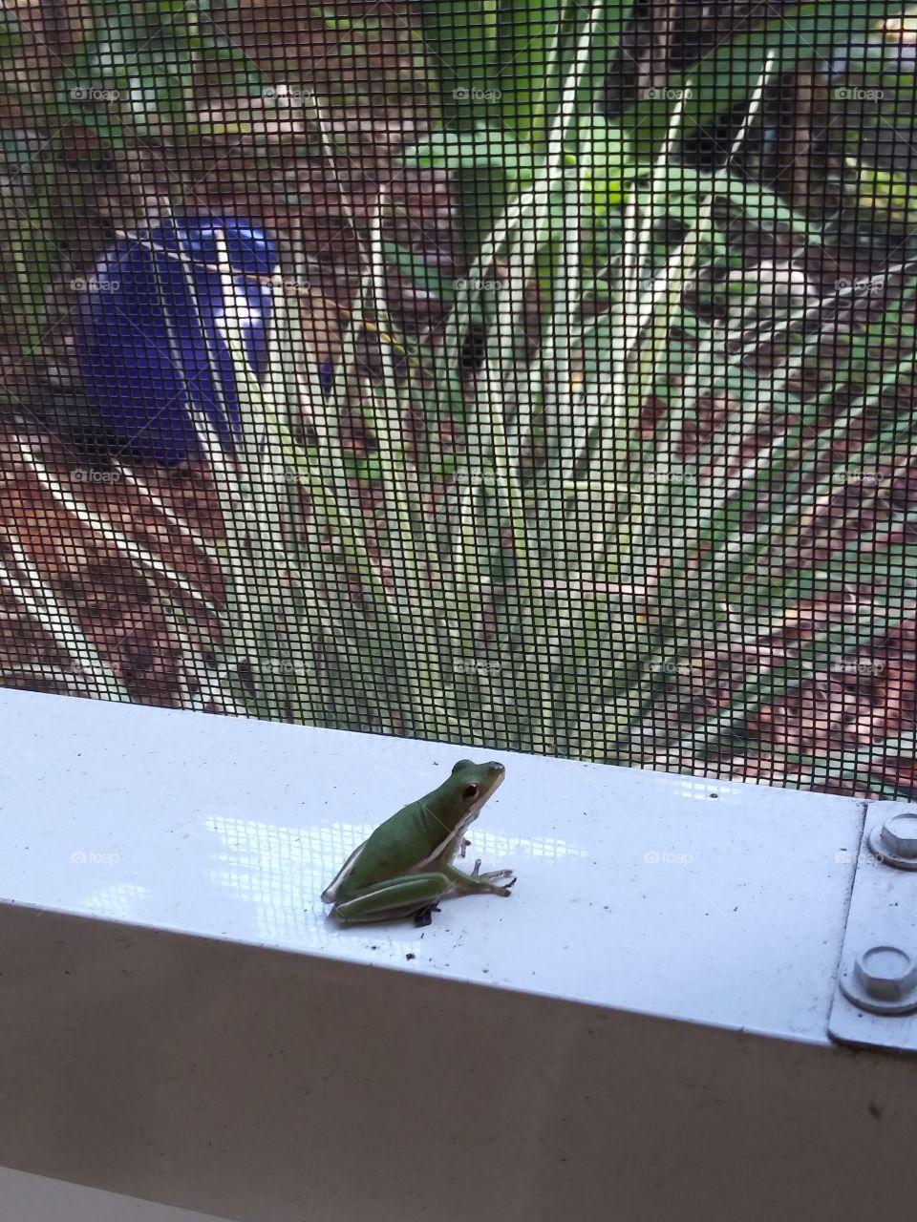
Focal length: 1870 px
The Euclidean distance from the green tree frog at pixel <419, 853> to the spot at pixel <65, 984> measures 57 millimetres.
Straight-line distance, the spot at pixel <62, 18> to the spot at pixel <914, 950>: 234 millimetres.
Between the spot at pixel <62, 18> and the spot at pixel <65, 984>, the one that comes first in depth is the spot at pixel <65, 984>.
Judging by eye, the green tree frog is 284 millimetres from the camera.
The camera's distance to the spot at pixel <914, 950> comes out to 264 millimetres.
The picture puts the spot at pixel <113, 846> at a depth of 300 millimetres.
